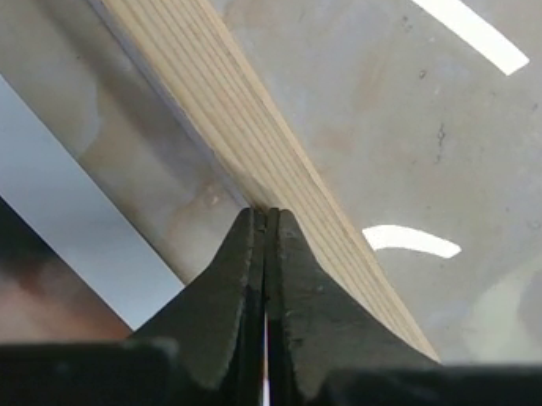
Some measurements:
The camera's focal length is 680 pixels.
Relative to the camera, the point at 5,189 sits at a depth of 13.9 cm.
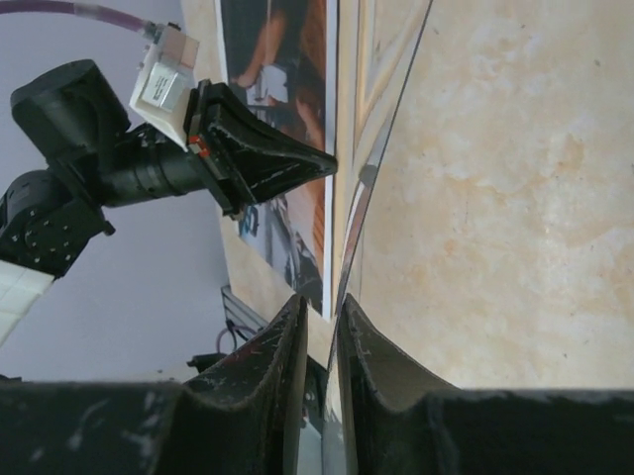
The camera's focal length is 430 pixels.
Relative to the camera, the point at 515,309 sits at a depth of 27.8 cm.
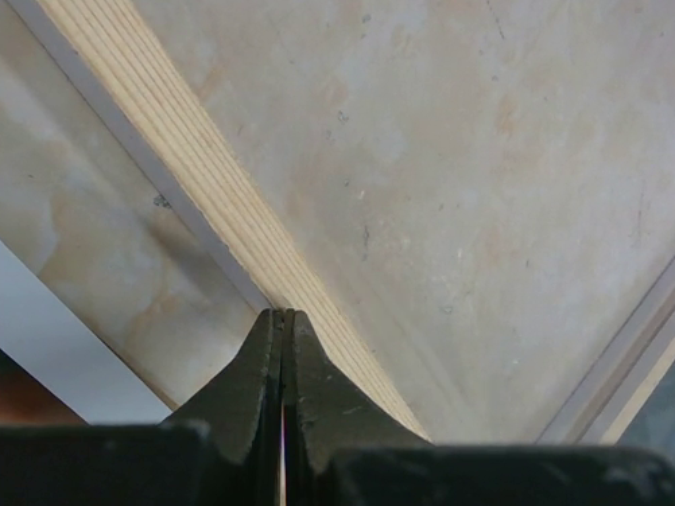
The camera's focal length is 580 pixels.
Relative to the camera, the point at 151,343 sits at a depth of 14.9 cm.
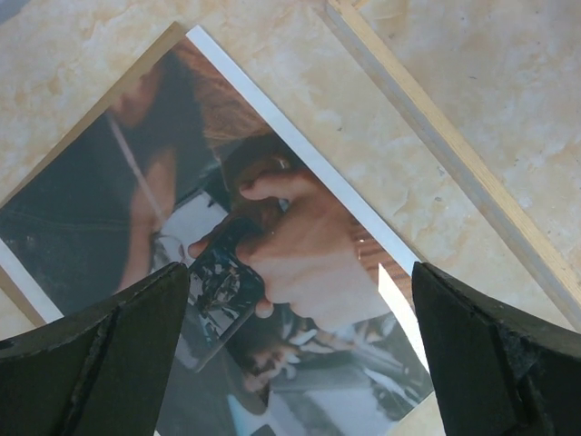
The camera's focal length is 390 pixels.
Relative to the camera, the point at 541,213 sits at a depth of 33.9 cm.
